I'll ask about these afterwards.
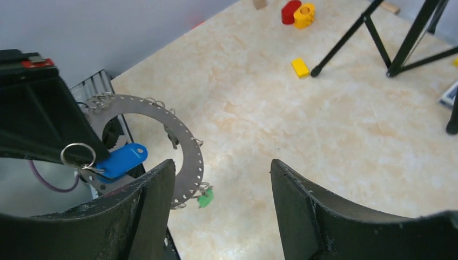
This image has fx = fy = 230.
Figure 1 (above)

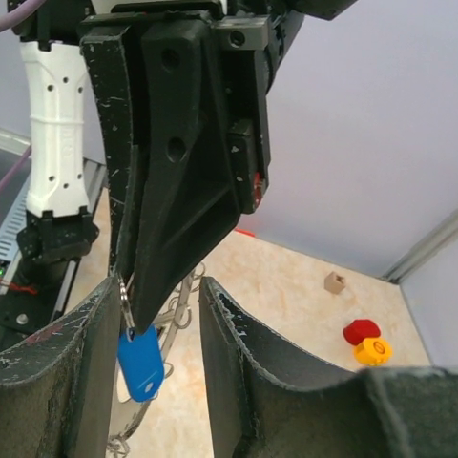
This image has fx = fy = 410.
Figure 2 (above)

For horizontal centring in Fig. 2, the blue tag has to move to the right.
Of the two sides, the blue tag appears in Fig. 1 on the left.
